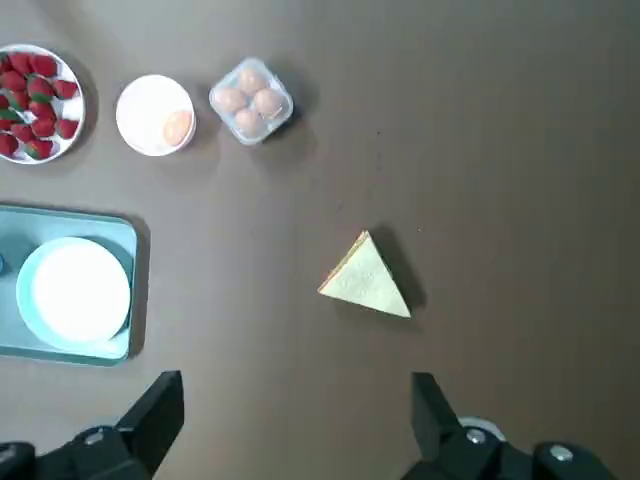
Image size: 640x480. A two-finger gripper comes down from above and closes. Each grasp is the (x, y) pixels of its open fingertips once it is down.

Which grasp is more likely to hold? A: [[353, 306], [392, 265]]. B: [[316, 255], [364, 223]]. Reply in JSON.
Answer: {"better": "A", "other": "misses"}

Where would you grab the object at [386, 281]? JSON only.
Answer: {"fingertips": [[344, 302], [394, 273]]}

